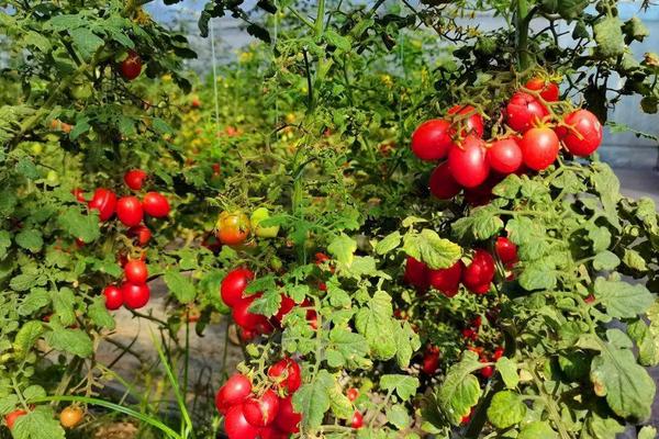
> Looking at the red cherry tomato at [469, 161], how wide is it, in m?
0.028
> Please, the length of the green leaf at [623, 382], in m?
0.058
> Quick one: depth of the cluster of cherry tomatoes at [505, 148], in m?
0.696
